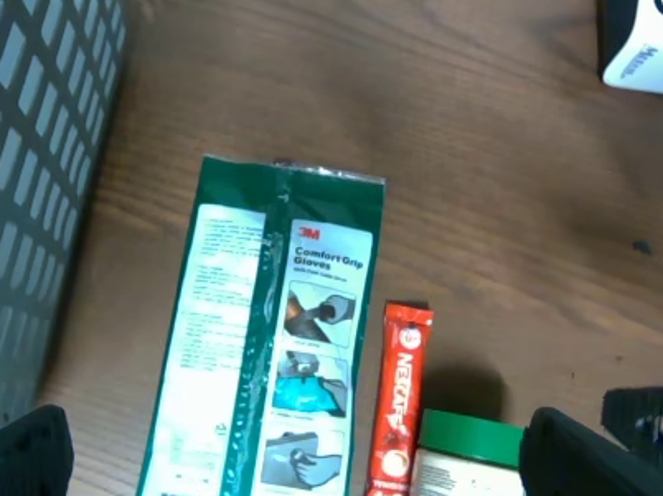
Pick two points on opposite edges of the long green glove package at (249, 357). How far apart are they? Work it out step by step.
Physical size ~ 12.9 cm
Opposite edges: (168, 348), (354, 370)
Size in pixels = sqrt((354 - 168)**2 + (370 - 348)**2) = 187 px
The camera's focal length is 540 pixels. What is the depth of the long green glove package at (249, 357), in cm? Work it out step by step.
Distance from the camera = focal length * physical size / size in pixels = 540 * 12.9 / 187 = 37.3 cm
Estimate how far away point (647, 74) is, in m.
0.426
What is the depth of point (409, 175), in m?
0.415
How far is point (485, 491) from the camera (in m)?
0.298
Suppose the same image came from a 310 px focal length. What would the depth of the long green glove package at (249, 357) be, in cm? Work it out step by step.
Distance from the camera = focal length * physical size / size in pixels = 310 * 12.9 / 187 = 21.4 cm
